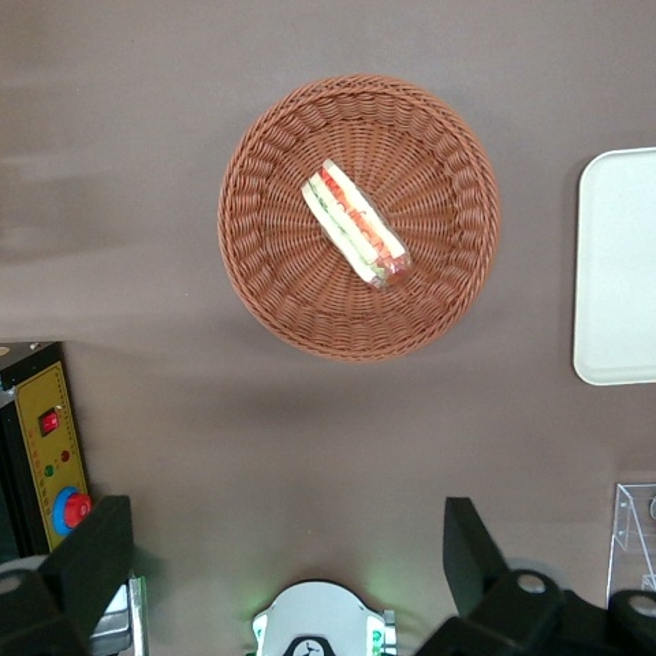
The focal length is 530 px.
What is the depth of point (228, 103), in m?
0.578
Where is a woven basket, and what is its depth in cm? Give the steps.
Pixel: (407, 151)
Endpoints: (358, 75), (358, 360)
Span in pixels = 360 - 75 = 285 px
Physical span ≈ 28.9 cm
Depth = focal length * physical span / span in pixels = 530 * 28.9 / 285 = 53.7 cm
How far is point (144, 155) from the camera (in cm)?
59.9
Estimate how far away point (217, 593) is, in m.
0.760
